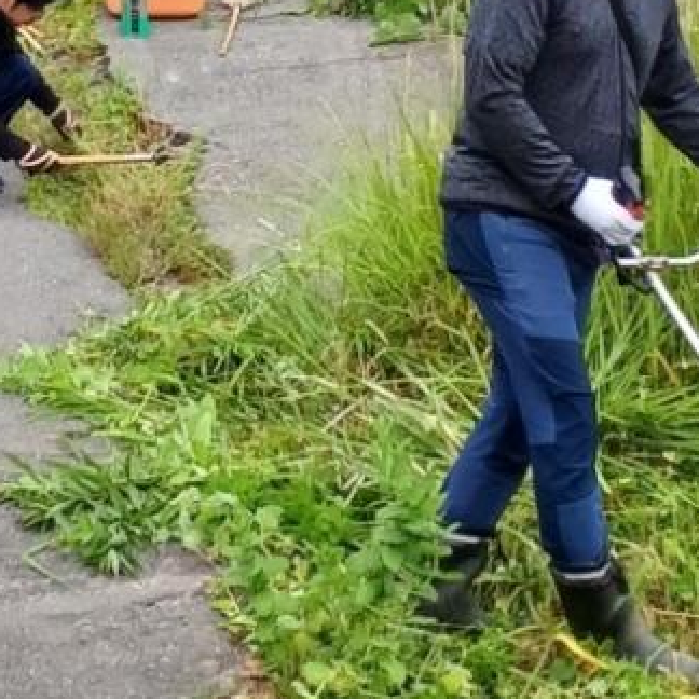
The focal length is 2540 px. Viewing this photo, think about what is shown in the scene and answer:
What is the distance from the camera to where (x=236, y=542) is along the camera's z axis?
5.85m

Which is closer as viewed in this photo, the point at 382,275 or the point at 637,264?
the point at 637,264

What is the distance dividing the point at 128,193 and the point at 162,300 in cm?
98

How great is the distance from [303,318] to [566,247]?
77.3 inches

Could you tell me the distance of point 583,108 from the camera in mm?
5078

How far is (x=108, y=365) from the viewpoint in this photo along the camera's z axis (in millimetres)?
7156

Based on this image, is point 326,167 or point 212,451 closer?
point 212,451

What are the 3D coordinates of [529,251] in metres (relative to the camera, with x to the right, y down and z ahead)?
(0.36, -0.19, 5.05)

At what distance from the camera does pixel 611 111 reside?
16.7ft

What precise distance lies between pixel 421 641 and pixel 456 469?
38cm

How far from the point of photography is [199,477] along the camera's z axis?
243 inches

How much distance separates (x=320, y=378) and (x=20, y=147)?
7.72 ft

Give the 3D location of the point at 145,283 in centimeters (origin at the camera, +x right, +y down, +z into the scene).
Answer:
(-63, -21, 798)

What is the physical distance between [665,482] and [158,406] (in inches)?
58.3

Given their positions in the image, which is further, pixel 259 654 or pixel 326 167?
pixel 326 167

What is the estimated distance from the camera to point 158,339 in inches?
284

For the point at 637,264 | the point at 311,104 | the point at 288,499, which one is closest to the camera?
the point at 637,264

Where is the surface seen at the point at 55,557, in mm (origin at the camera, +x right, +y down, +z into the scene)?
(-678, 479, 5980)

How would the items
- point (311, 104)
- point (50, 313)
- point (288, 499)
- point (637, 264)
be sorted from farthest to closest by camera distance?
1. point (311, 104)
2. point (50, 313)
3. point (288, 499)
4. point (637, 264)

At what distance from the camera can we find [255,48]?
10.9 m

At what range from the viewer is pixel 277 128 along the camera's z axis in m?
9.66

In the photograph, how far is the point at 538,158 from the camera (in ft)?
16.0

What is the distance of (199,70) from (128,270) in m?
2.69
